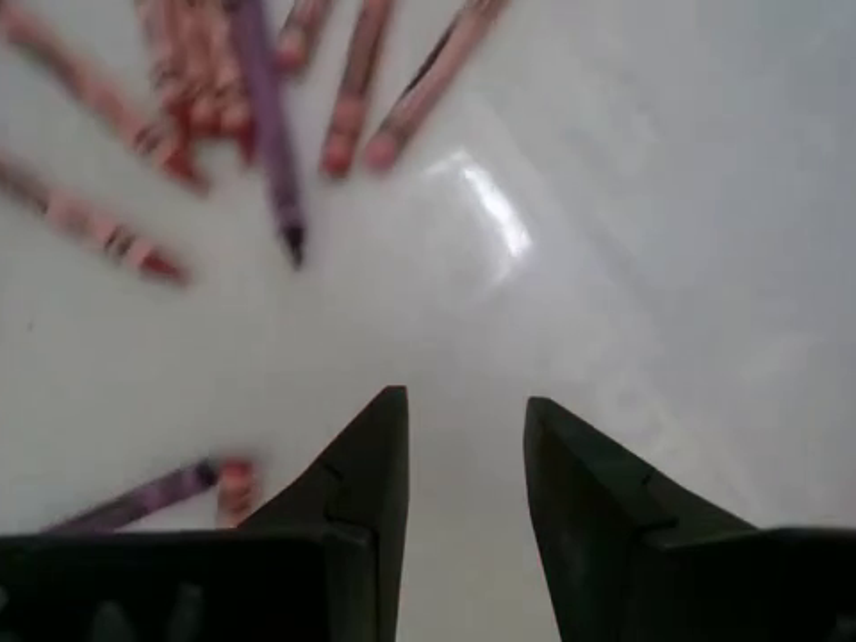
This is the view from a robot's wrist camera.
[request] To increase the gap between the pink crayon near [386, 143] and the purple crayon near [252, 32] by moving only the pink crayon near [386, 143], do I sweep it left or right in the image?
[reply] right
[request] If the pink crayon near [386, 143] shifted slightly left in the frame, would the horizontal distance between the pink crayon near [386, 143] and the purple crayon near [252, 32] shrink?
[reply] yes
